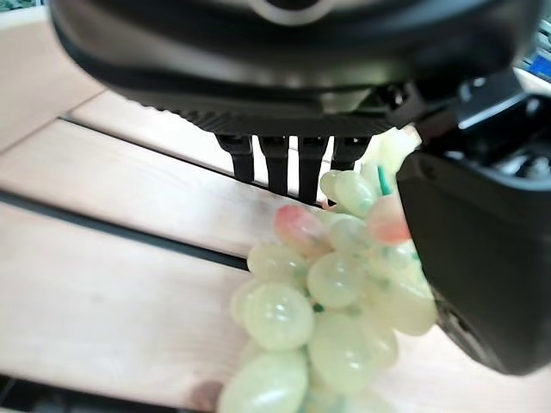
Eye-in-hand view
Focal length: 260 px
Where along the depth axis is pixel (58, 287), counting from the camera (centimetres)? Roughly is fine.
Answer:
Approx. 9 centimetres.
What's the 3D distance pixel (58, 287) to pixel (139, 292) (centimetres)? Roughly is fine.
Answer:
Approx. 3 centimetres.
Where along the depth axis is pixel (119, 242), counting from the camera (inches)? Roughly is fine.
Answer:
Approx. 4 inches.
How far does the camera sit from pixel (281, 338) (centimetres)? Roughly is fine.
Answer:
Approx. 8 centimetres.
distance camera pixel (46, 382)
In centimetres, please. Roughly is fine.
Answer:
Approx. 8 centimetres.
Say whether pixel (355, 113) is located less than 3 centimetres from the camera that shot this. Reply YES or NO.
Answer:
NO.
